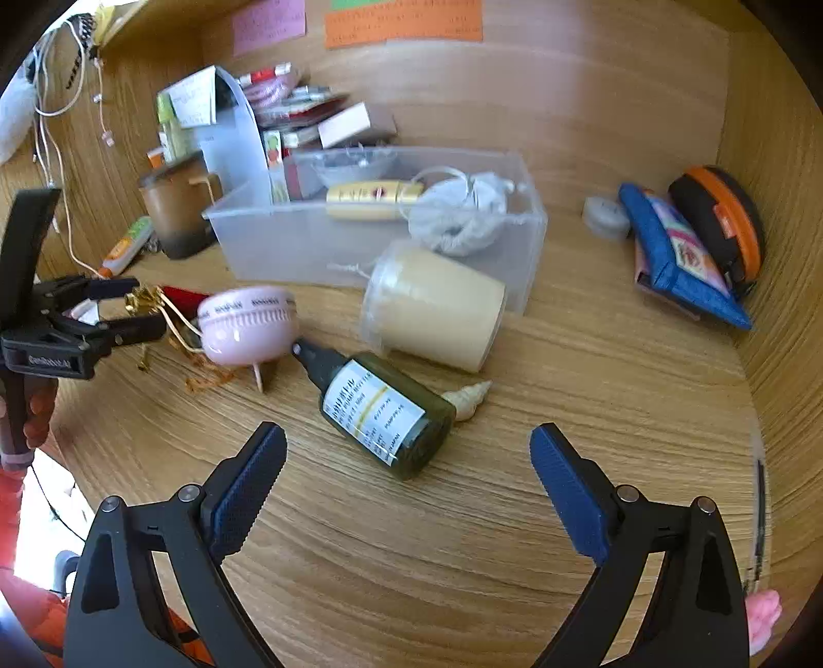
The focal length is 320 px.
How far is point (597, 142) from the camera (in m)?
0.275
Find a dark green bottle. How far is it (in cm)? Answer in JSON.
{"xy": [370, 400], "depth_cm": 12.9}
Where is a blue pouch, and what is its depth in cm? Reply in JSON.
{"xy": [673, 272], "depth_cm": 17.9}
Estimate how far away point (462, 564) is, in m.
0.113
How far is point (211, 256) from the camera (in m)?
0.302
